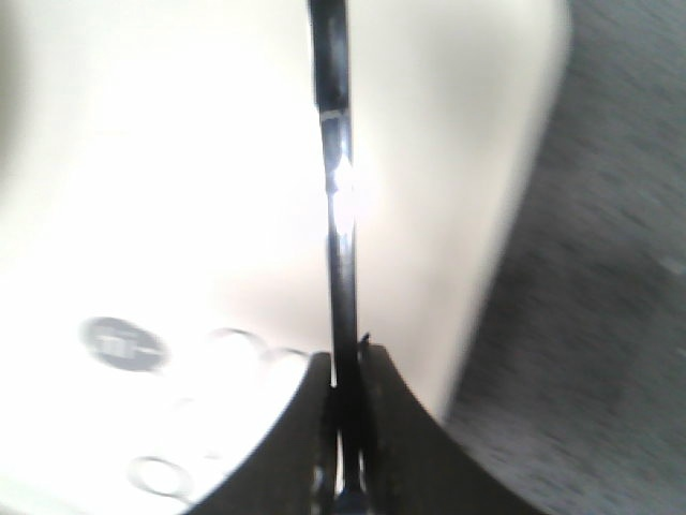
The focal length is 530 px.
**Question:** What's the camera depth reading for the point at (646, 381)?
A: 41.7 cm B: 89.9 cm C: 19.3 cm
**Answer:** C

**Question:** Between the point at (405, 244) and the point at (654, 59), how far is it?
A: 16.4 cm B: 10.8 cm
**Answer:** B

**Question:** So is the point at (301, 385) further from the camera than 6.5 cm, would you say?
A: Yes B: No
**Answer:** A

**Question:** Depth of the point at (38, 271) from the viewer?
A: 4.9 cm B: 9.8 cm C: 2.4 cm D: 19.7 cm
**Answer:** D

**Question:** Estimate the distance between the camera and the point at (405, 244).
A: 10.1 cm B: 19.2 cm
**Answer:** B

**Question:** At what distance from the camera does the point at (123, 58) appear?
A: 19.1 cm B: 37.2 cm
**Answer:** A

